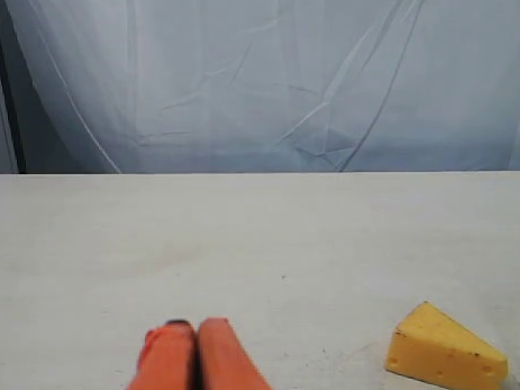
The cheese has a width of 0.04 meters.
